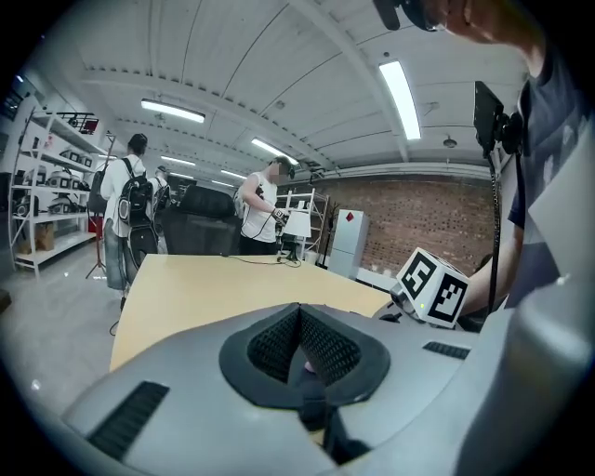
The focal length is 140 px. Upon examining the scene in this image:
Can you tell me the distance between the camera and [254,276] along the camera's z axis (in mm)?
618

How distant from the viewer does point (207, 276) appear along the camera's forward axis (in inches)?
19.75

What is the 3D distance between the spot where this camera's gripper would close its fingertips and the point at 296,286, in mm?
521

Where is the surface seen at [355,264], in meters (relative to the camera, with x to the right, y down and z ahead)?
(1.217, 0.591, 2.804)

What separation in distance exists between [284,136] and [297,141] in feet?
1.077

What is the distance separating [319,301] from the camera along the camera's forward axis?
0.500m

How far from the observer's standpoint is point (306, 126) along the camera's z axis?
233.5 cm

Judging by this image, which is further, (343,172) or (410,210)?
(343,172)

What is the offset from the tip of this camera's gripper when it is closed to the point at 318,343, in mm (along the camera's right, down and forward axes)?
(6, 18, -31)

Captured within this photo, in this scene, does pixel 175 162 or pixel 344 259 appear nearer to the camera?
pixel 344 259

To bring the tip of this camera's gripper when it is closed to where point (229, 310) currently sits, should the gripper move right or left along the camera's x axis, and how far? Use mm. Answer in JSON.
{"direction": "left", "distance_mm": 203}

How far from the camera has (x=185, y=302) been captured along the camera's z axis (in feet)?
1.034

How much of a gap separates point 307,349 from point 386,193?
3515 millimetres

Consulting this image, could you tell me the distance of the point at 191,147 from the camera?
332.2 cm

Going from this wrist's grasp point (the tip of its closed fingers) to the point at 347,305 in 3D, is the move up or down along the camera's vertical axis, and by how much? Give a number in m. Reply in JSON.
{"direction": "down", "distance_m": 0.216}

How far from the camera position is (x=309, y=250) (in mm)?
3979

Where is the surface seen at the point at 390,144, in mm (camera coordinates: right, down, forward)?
(1791, -1790, 2152)

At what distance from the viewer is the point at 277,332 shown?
0.078 m

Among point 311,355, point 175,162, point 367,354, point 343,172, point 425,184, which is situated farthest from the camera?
point 175,162

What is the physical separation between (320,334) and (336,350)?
1.6cm

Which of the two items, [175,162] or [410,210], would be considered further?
[175,162]

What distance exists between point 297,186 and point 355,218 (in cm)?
266.0

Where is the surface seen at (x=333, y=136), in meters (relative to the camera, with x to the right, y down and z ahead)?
(0.719, -2.034, 2.447)

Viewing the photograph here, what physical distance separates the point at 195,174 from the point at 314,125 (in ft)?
15.349

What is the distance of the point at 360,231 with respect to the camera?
2619 mm

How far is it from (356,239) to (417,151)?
2219 mm

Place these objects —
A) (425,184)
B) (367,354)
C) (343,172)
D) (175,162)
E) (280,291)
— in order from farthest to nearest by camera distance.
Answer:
1. (175,162)
2. (343,172)
3. (425,184)
4. (280,291)
5. (367,354)
